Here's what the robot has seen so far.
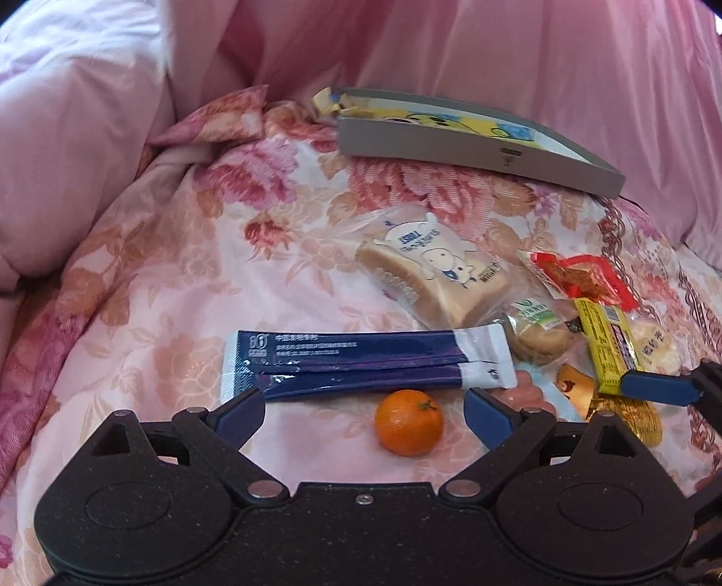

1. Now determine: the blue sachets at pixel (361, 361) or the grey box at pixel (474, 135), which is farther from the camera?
the grey box
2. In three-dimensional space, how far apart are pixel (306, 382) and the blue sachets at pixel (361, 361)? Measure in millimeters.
32 mm
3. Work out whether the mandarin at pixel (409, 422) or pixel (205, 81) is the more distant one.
pixel (205, 81)
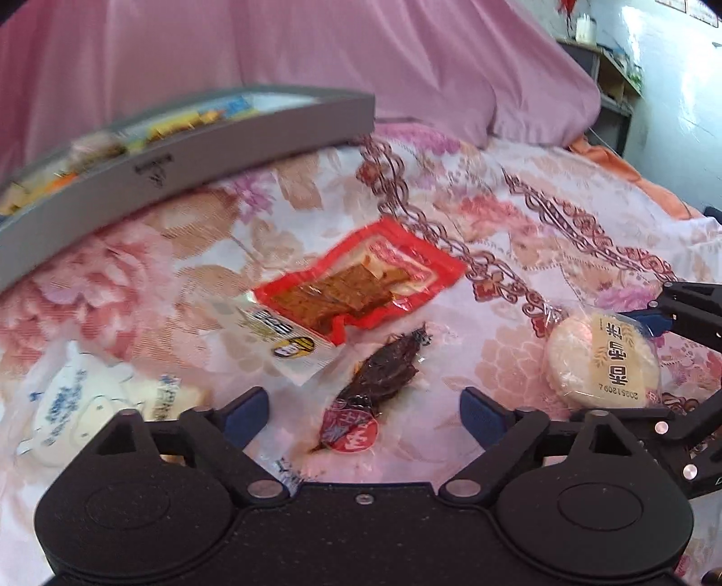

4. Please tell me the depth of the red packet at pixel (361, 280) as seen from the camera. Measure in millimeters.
210 mm
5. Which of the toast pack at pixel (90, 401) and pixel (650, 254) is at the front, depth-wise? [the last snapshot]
the toast pack at pixel (90, 401)
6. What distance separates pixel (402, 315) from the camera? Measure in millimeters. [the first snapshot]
235 mm
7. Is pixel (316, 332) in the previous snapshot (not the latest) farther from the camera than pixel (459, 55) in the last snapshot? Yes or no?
no
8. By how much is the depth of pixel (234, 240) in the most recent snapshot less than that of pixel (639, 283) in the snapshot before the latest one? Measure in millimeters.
112 mm
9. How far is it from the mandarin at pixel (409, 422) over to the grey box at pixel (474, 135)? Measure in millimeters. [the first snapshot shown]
248 mm
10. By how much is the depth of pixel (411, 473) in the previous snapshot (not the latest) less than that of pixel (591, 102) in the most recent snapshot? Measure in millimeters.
285 mm
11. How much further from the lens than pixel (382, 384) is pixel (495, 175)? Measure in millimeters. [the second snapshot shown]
159 mm
